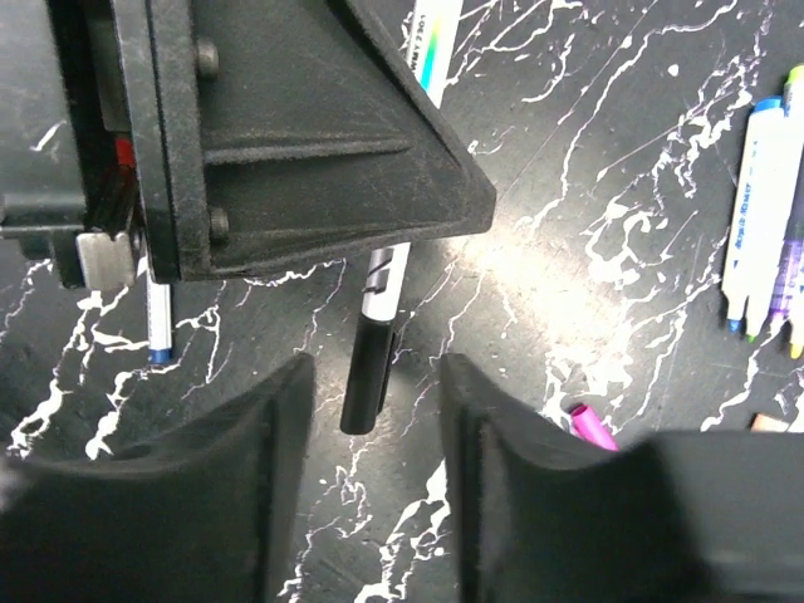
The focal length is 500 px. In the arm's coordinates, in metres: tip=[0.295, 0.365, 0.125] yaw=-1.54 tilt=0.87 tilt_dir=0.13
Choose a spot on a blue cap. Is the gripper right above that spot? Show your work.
Blue cap: at (774, 101)
Spot straight below the gripper: (382, 355)
Error right in the picture ≈ 0.176 m
Error up in the picture ≈ 0.114 m
Picture right, in the arm's axes = (cos(yaw), sin(yaw)) = (cos(-1.54), sin(-1.54)) = (0.031, -1.000)
Picture up, in the arm's axes = (-sin(yaw), cos(yaw)) = (1.000, 0.031)
Move = error right × picture right + error up × picture up = 0.176 × (0.031, -1.000) + 0.114 × (1.000, 0.031) = (0.119, -0.172) m
New position = tip + move = (0.295, 0.365) + (0.119, -0.172) = (0.414, 0.193) m
Distance to move = √(0.119² + (-0.172)²) = 0.209 m
Lined up (within 0.02 m)? 0.209 ≥ 0.02, so no
